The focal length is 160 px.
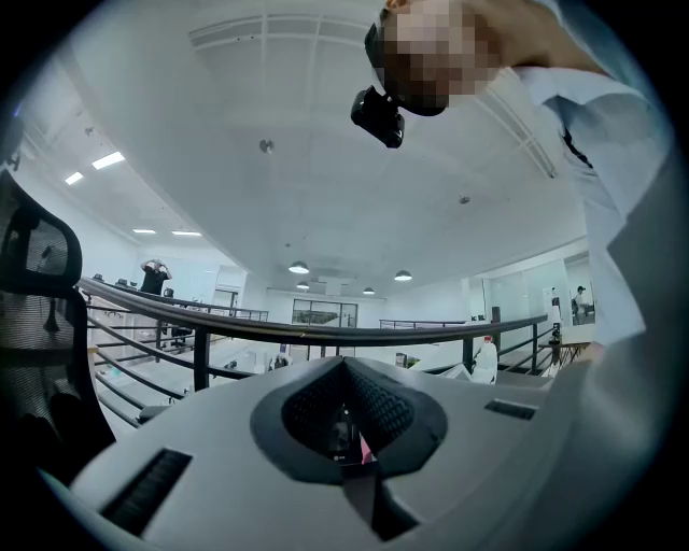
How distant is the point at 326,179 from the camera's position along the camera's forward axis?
9.873 ft

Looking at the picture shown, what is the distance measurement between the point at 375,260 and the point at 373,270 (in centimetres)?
91.0

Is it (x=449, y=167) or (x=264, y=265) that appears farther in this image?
(x=264, y=265)

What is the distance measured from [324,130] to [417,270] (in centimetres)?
528.6

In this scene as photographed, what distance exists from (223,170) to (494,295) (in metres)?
8.05

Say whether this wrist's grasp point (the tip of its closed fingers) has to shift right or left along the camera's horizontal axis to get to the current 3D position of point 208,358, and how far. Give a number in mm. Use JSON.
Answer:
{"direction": "left", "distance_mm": 597}

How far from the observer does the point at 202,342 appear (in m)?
0.53

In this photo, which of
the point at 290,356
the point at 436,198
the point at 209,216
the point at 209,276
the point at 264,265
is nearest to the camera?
the point at 209,216

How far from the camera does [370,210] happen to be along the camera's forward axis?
3.88m

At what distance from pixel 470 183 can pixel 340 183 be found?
2.69 metres

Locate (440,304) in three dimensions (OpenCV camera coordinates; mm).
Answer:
(3357, 974, 5141)

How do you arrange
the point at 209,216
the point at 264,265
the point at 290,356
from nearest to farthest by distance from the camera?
the point at 209,216, the point at 264,265, the point at 290,356

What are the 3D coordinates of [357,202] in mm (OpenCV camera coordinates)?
(319, -1748, 3659)

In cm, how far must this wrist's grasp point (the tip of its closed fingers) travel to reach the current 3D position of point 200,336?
76.4

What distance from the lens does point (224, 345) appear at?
10.737 feet

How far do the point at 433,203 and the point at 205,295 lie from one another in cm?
695.0

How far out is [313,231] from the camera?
4976 mm

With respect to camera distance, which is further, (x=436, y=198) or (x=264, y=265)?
(x=264, y=265)

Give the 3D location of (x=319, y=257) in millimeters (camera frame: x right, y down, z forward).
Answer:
(-1059, -773, 6706)

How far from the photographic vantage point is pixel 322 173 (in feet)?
9.41

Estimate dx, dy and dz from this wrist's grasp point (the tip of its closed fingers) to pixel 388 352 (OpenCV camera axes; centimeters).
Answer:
(240.7, 418.7, 825.0)

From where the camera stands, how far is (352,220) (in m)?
4.33

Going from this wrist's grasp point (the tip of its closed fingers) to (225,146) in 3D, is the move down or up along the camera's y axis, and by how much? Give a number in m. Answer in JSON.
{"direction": "up", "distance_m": 2.152}

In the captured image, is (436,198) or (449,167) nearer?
(449,167)

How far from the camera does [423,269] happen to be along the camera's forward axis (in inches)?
215.56

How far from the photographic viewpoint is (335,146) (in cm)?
227.0

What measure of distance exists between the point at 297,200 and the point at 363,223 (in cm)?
187.2
